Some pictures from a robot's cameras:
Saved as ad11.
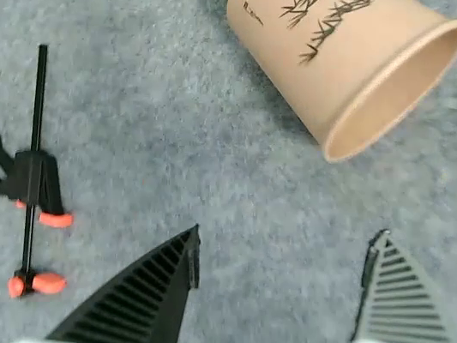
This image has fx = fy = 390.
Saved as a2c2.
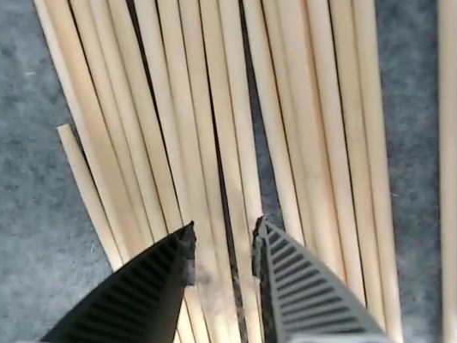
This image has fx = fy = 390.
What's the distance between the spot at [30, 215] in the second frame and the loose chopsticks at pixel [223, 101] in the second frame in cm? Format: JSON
{"answer_cm": 8.0}
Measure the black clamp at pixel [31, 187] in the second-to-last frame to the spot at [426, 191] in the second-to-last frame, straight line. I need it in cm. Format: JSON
{"answer_cm": 25.8}
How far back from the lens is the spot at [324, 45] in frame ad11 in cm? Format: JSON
{"answer_cm": 14.6}
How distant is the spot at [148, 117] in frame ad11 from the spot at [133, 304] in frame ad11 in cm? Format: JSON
{"answer_cm": 17.6}
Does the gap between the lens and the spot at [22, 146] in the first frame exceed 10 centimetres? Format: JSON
{"answer": true}
